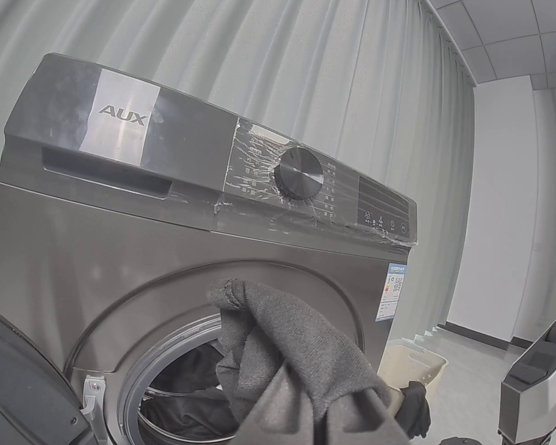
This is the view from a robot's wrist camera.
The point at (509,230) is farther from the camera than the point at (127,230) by 1.40 m.
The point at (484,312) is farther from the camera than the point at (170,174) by 1.48 m.
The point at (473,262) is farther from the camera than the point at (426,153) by 0.47 m.
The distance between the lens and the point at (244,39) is 0.74 m.
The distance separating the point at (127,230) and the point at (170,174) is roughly 0.06 m.
